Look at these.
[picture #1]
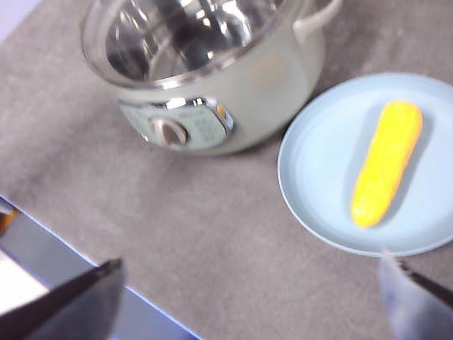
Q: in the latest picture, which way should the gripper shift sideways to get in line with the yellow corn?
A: right
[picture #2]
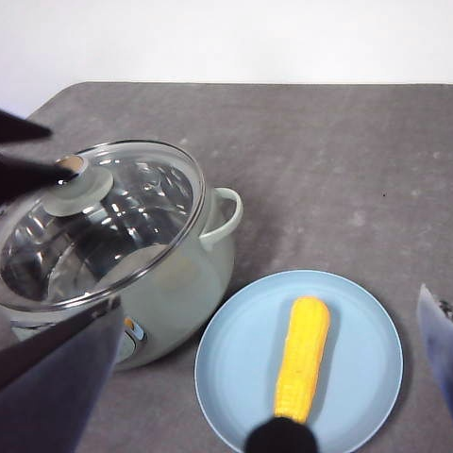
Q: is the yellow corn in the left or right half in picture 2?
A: right
